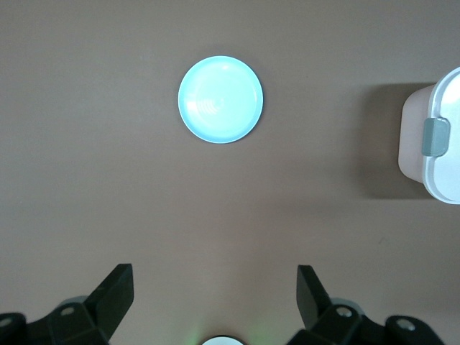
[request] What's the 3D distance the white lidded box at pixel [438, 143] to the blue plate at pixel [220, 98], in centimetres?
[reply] 42.0
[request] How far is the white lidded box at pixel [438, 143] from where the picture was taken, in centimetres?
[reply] 46.8
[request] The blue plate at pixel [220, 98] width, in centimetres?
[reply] 18.6
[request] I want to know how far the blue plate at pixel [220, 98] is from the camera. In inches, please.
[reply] 24.2
